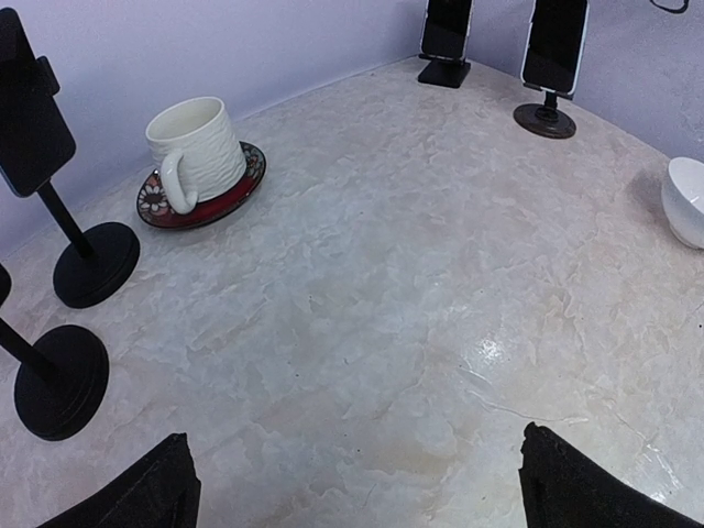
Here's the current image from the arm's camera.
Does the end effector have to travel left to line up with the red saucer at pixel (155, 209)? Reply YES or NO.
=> YES
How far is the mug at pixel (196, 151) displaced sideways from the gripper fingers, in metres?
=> left 0.155 metres
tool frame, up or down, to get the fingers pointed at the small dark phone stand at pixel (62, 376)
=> down
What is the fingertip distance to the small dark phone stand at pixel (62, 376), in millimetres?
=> roughly 302 millimetres
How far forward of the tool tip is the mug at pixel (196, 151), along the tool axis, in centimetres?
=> roughly 30.5 centimetres
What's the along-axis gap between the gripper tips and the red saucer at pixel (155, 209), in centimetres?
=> roughly 32.4 centimetres
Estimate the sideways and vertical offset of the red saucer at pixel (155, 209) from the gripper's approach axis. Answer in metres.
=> left 0.223 metres; down 0.032 metres
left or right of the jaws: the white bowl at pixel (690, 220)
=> right
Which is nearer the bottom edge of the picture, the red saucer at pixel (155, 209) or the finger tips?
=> the finger tips
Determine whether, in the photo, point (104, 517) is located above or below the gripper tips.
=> below
